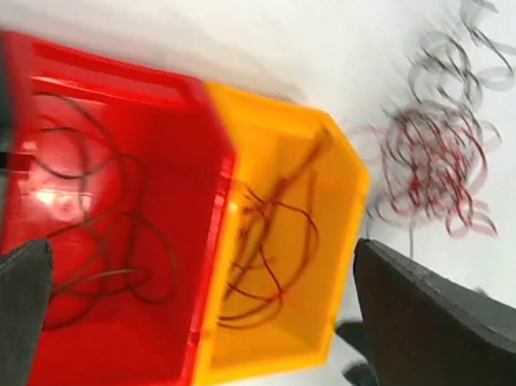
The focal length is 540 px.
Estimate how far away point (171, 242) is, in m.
0.315
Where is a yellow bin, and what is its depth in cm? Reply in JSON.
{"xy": [296, 158], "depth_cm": 39.2}
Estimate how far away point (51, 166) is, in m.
0.306
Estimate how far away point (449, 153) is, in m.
0.563
